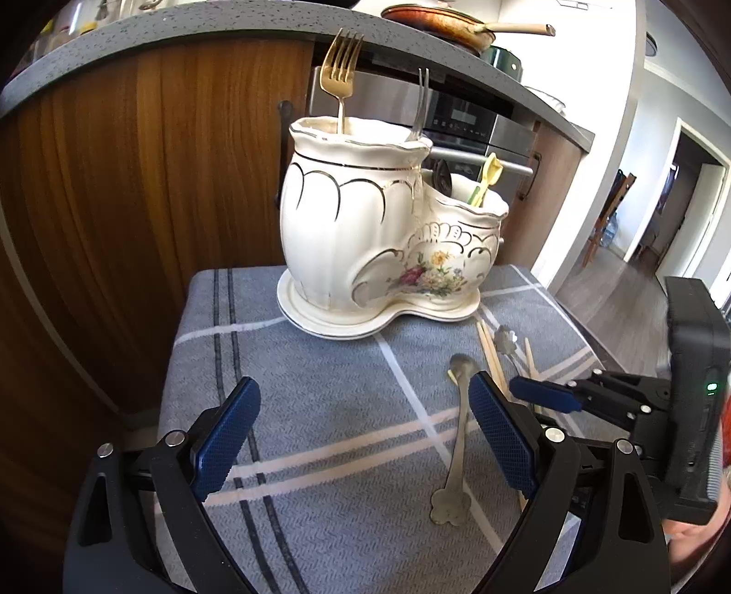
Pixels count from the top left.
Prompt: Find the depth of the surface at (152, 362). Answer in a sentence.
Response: The camera sees the surface at (152, 362) at a depth of 16 in.

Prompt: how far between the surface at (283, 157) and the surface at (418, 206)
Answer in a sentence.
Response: The direct distance between the surface at (283, 157) and the surface at (418, 206) works out to 9 in.

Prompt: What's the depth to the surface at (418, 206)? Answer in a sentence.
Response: The z-distance from the camera to the surface at (418, 206) is 6 in.

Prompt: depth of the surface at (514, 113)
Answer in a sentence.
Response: The distance from the camera to the surface at (514, 113) comes out to 23 in.

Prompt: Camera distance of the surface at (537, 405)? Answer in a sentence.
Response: The surface at (537, 405) has a depth from the camera of 7 in.

